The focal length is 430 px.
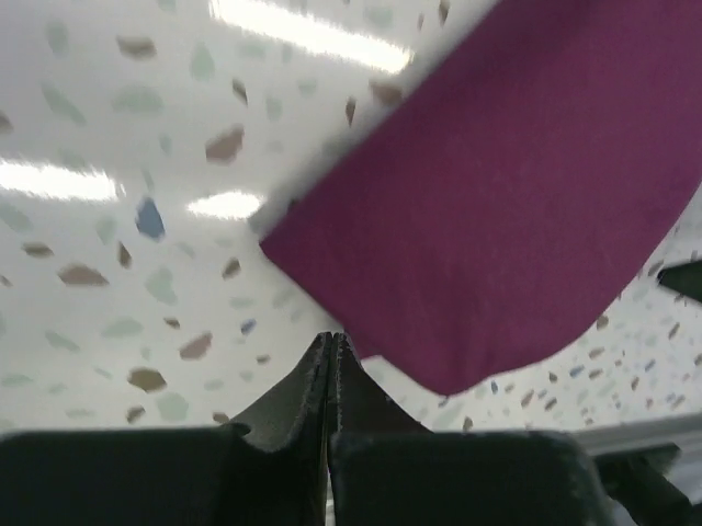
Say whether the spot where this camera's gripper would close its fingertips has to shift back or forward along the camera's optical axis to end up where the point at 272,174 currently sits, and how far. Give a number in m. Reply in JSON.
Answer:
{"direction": "forward", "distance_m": 0.075}

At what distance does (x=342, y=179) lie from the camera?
21.4cm

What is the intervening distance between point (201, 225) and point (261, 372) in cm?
10.6

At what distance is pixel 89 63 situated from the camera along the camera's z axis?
175 mm

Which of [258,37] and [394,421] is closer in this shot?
[394,421]

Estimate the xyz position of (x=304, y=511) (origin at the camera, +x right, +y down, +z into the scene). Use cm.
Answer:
(-0.7, 3.3, 5.8)

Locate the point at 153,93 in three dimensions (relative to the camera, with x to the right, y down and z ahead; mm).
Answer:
(-91, -77, 187)

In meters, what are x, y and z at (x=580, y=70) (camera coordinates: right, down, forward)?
(0.111, -0.098, 0.212)

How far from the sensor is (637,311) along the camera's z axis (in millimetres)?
415

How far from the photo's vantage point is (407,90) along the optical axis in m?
0.231

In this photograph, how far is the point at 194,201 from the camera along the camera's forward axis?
21.4 centimetres

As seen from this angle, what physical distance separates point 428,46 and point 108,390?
0.259 metres

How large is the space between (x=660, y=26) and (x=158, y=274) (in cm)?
29.4

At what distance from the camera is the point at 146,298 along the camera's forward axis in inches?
8.90

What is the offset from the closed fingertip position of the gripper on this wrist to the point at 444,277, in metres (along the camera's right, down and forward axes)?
(0.056, -0.018, 0.087)

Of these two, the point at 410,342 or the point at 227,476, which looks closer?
the point at 227,476

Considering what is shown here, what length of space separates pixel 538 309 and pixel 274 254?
0.545ft

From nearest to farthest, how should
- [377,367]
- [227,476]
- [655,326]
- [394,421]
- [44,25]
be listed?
[227,476]
[394,421]
[44,25]
[377,367]
[655,326]

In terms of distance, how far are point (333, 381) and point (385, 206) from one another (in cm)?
12.5

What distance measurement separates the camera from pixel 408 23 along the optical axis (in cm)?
21.6

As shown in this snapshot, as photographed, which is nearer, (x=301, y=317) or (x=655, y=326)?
(x=301, y=317)

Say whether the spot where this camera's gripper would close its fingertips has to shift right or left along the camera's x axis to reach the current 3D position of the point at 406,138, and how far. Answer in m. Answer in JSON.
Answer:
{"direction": "right", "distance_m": 0.032}

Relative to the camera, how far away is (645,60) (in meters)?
0.224

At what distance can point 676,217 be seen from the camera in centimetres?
28.2

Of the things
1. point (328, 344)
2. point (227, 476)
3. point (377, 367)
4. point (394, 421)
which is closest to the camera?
point (227, 476)

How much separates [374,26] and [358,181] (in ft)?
0.254

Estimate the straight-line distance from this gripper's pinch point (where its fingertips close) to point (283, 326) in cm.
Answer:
12.5
